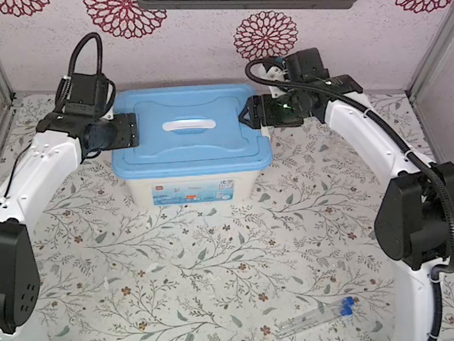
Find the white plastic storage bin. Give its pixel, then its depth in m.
(223, 188), 0.946 m
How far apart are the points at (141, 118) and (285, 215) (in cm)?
39.8
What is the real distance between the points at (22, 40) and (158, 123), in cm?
48.1
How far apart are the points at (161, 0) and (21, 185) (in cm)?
67.2
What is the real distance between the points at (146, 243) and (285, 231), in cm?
31.4
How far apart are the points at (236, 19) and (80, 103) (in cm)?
55.7
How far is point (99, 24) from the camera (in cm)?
110.7
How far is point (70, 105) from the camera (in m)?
0.70
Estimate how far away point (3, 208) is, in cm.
49.7
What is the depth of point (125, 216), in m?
0.99
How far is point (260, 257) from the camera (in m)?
0.93
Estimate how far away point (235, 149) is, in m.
0.90
